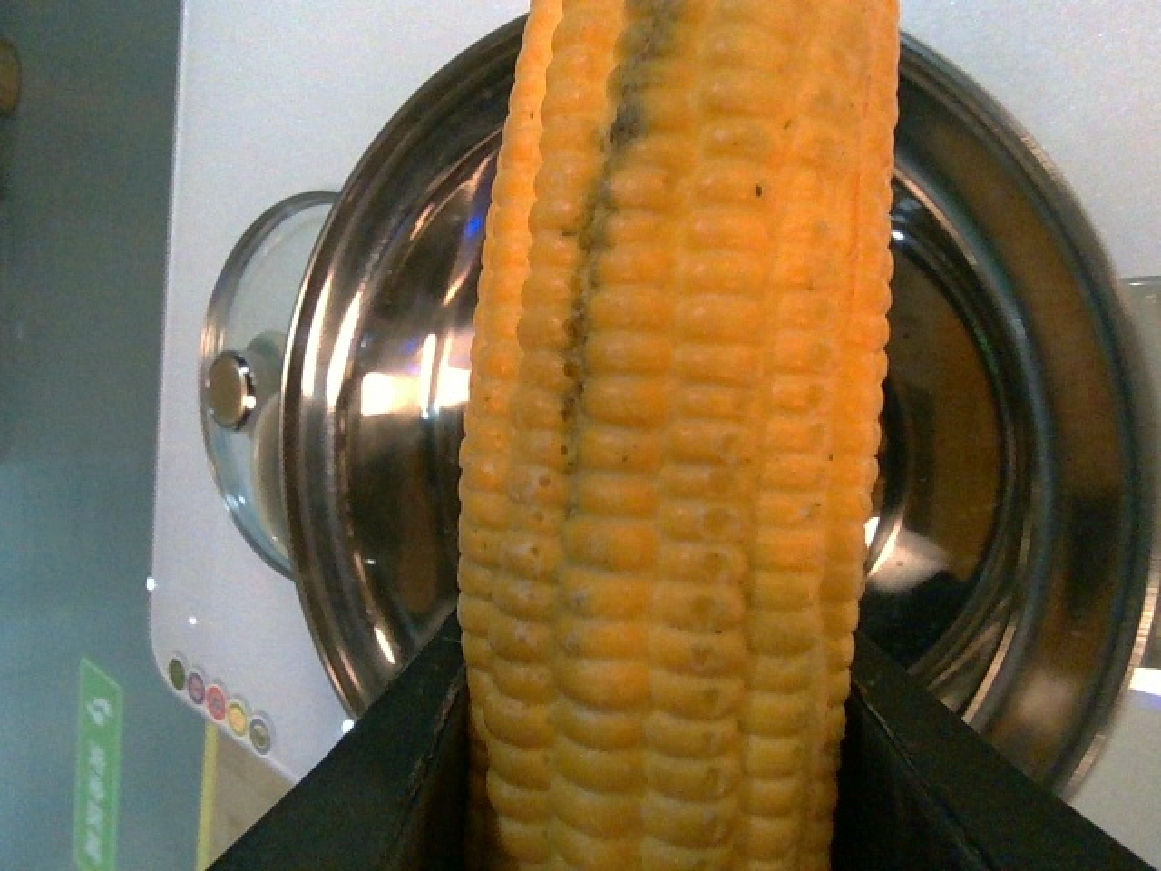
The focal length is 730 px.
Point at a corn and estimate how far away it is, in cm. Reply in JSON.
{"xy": [679, 363], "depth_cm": 6.7}
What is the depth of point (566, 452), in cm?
7.0
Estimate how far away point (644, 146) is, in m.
0.068
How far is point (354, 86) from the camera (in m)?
0.409
